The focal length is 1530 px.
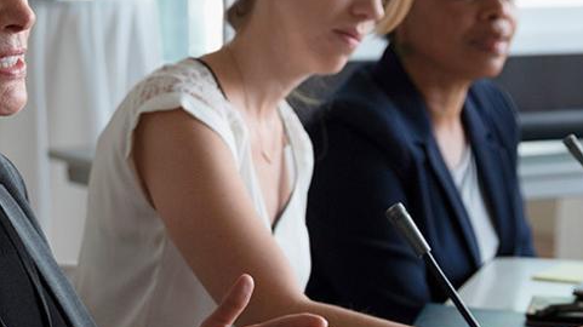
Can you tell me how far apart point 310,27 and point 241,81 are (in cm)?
14

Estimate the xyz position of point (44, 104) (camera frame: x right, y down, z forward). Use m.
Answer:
(-0.60, -0.14, 3.70)

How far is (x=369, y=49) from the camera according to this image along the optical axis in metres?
4.01

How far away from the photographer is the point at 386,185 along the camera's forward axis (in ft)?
8.47

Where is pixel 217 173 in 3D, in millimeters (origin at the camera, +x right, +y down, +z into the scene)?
(-100, 14, 2075)

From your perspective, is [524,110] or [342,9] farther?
[524,110]

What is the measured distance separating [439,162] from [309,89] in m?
0.27

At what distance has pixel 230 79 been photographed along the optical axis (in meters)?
2.32

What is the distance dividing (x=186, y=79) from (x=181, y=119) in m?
0.10

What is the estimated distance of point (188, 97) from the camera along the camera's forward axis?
2.14 metres

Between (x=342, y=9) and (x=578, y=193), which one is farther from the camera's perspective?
(x=578, y=193)

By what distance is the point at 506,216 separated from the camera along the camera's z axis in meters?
2.95

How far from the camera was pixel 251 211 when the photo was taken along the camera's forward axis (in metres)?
2.07

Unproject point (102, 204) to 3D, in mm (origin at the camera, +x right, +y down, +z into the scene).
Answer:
(-272, 58, 2191)

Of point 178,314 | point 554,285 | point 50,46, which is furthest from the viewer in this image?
point 50,46

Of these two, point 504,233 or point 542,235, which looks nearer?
point 504,233

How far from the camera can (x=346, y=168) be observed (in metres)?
2.60

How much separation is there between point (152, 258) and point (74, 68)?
5.43 ft

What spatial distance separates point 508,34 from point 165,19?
58.3 inches

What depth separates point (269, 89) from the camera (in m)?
2.37

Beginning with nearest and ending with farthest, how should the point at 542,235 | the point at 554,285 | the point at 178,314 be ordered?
1. the point at 178,314
2. the point at 554,285
3. the point at 542,235

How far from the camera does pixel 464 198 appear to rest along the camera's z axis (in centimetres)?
286

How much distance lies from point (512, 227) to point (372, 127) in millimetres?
491
